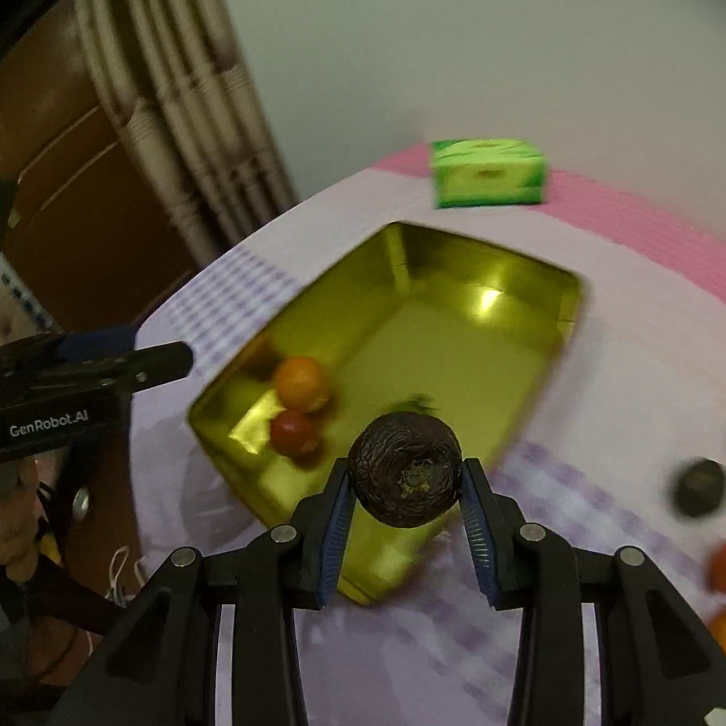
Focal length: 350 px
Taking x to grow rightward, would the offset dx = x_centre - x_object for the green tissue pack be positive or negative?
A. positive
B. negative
B. negative
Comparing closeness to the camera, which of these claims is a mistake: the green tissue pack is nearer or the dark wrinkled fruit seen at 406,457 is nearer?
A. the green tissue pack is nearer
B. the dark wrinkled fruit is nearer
A. the green tissue pack is nearer
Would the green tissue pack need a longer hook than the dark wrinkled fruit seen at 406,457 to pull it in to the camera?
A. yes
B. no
A. yes
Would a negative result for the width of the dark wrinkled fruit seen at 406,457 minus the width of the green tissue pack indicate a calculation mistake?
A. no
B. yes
A. no
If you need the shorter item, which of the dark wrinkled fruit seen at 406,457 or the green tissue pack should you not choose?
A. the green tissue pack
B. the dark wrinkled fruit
A. the green tissue pack
